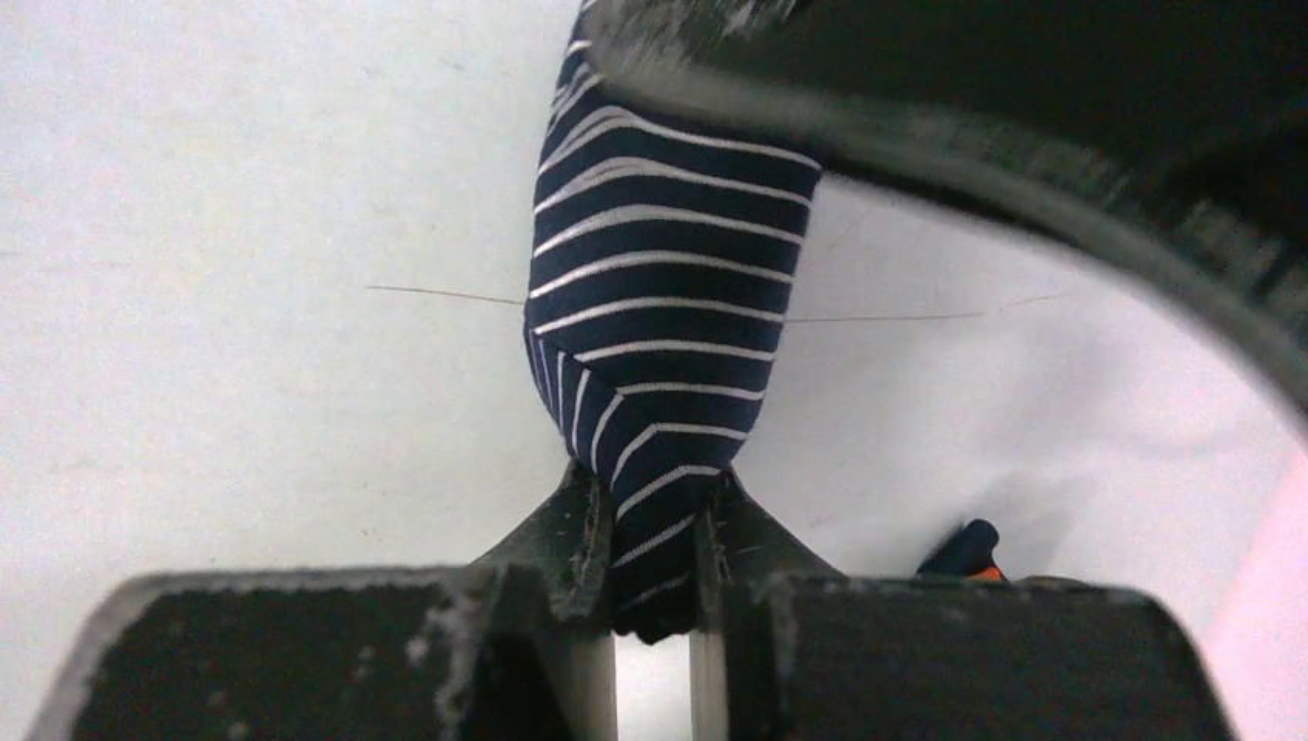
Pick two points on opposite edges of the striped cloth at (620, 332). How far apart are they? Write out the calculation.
True span ≈ 4.3 cm
Edges: (527, 309), (769, 369)
Apparent span = √((769 − 527)² + (369 − 309)²) = 249 px
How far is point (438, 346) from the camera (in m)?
0.132
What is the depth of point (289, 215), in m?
0.111
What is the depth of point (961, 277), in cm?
21.0
